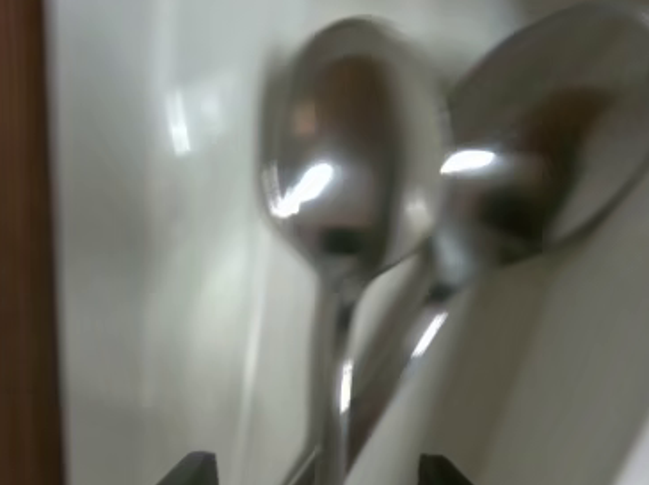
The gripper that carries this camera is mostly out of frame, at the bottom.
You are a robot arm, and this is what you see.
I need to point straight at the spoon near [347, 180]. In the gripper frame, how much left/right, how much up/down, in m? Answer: right 0.008 and up 0.039
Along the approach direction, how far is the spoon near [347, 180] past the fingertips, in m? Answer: 0.043
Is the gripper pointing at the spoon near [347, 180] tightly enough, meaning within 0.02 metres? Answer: no
